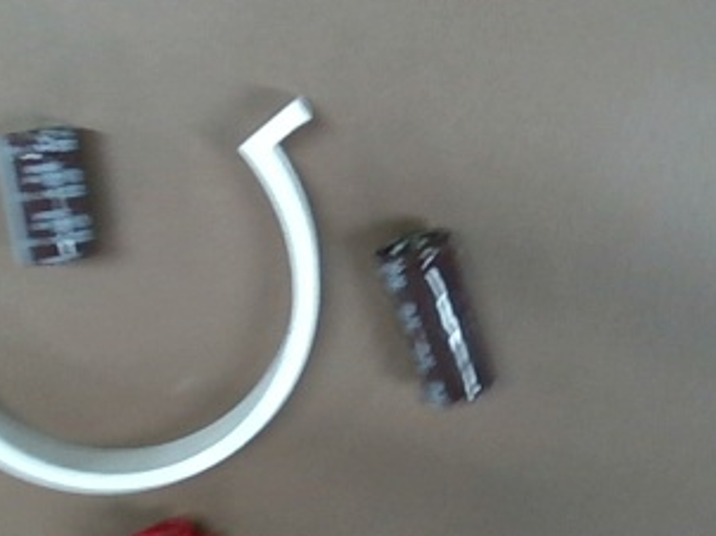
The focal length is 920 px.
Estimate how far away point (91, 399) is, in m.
0.371
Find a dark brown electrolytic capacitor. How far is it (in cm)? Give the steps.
Location: (420, 266)
Opposite edges: (410, 236), (461, 401)
Apparent size = √((461 - 410)² + (401 - 236)²) = 173 px
Real size ≈ 6.5 cm
Distance from the camera = focal length · real size / apparent size = 920 · 6.5 / 173 = 34.6 cm
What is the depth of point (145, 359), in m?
0.366
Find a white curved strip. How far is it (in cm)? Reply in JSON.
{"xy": [10, 444], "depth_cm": 35.8}
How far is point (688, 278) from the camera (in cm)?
35.7
